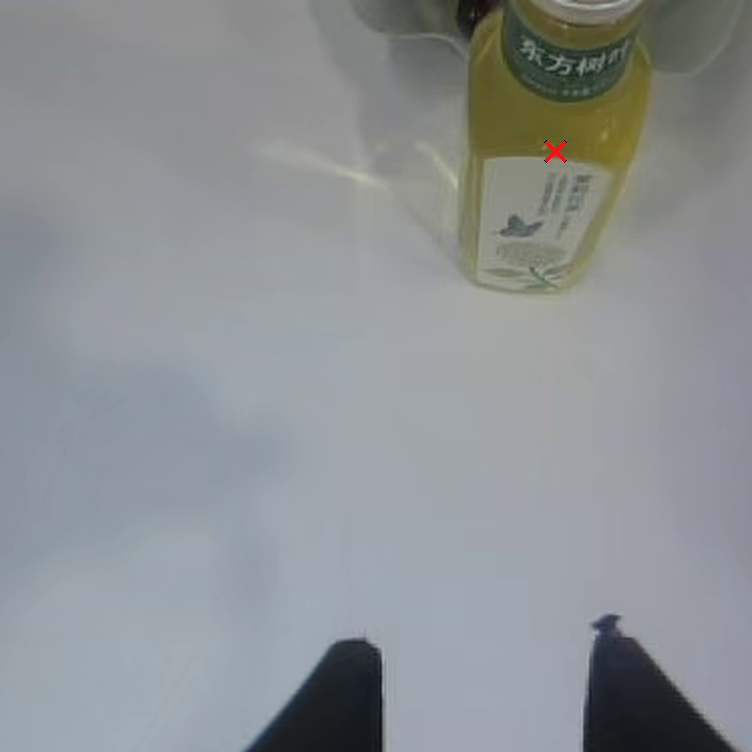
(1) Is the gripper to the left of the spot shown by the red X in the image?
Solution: Yes.
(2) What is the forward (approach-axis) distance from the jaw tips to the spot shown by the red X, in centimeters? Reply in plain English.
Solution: 23.8 cm forward.
